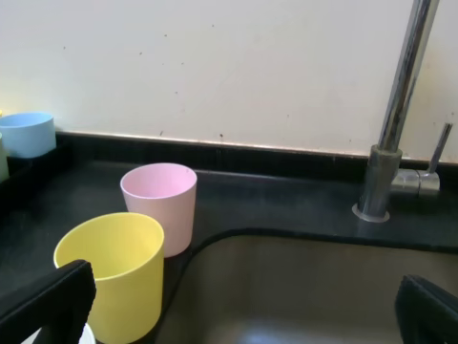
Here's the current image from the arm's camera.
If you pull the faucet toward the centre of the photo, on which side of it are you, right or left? Left.
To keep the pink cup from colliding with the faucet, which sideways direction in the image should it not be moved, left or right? Right.
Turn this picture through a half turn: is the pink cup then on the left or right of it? Right.
